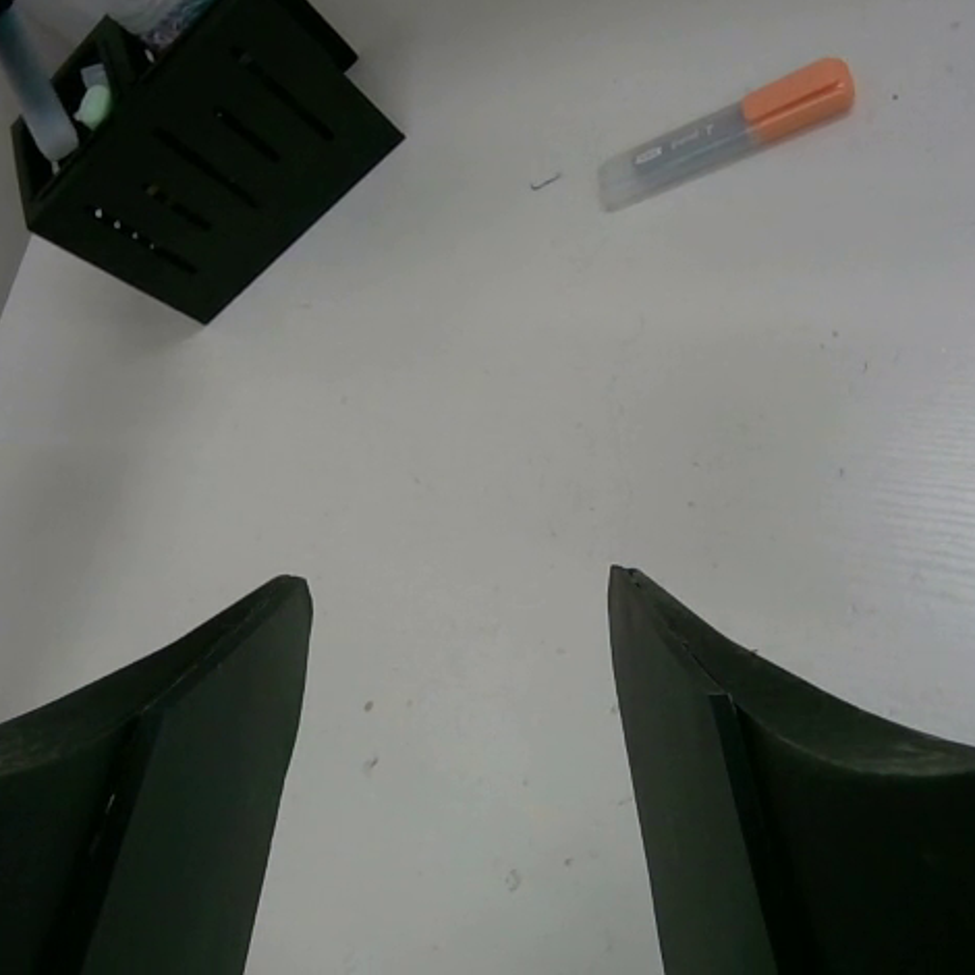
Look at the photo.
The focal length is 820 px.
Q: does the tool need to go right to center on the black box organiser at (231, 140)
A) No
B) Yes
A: A)
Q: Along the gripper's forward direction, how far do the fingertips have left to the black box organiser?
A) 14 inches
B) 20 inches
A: A)
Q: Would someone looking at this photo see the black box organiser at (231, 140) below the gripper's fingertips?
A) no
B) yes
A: A)
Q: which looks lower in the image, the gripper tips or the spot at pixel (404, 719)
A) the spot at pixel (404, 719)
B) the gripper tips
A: A)
